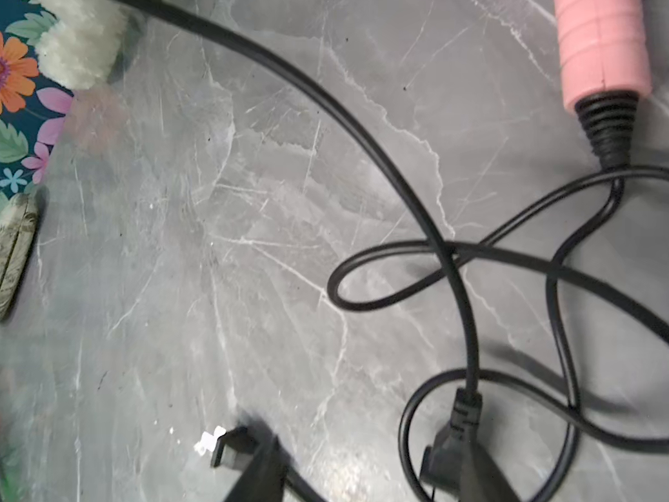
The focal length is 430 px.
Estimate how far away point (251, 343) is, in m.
0.298
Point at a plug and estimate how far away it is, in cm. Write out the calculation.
Position in the image: (446, 475)
Edges: (437, 489), (466, 388)
Apparent size = sqrt((466 - 437)^2 + (489 - 388)^2) = 105 px
Actual size ≈ 4.3 cm
Distance = focal length * actual size / apparent size = 430 * 4.3 / 105 = 17.6 cm
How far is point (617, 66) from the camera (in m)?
0.177
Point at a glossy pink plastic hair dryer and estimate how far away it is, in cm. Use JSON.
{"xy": [605, 66], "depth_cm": 17.9}
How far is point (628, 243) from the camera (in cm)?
18.5
